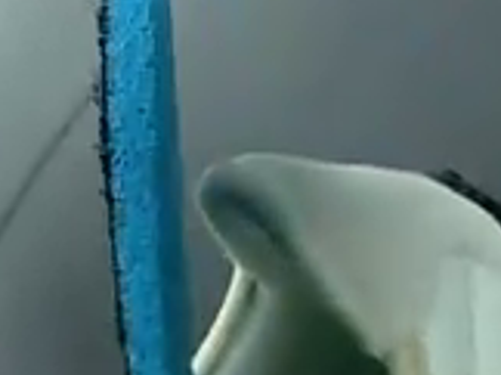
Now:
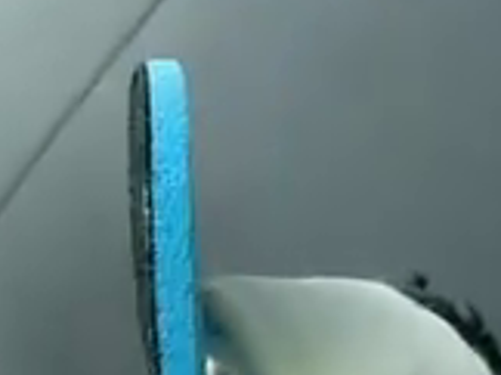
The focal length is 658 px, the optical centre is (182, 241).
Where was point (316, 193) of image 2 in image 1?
[343, 141]
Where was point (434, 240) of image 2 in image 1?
[467, 172]
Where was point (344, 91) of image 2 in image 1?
[365, 42]
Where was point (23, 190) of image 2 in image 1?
[45, 177]
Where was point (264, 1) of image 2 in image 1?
out of view
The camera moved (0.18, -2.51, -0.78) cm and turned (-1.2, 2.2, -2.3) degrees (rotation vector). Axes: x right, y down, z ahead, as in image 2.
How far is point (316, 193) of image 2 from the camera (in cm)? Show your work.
Same point in image 1: (343, 141)
Lens distortion: too large to triangulate
Depth by eye ≈ 28.2 cm
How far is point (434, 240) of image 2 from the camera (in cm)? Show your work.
Same point in image 1: (467, 172)
Lens distortion: too large to triangulate
Depth by eye ≈ 23.1 cm
